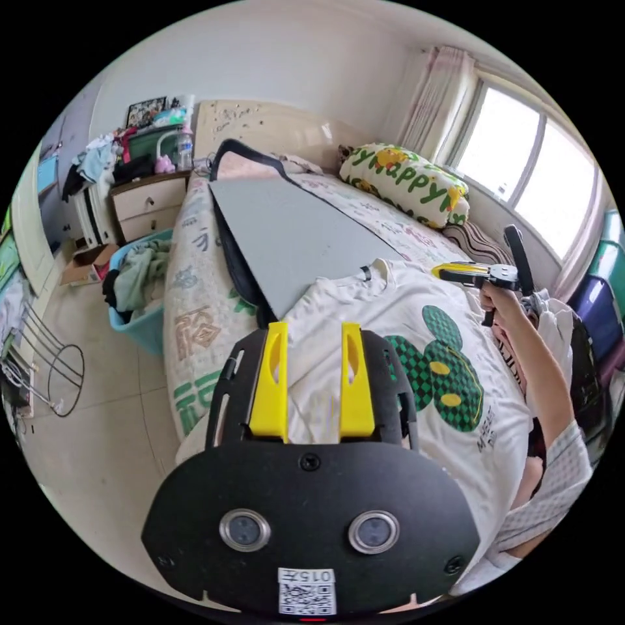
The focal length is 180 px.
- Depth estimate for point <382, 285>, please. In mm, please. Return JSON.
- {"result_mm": 331}
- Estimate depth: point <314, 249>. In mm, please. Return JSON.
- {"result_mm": 365}
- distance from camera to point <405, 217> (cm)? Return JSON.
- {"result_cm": 91.8}
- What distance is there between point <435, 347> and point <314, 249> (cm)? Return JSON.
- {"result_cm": 29.7}
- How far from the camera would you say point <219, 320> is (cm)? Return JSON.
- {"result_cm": 22.7}
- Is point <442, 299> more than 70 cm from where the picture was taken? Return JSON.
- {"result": false}
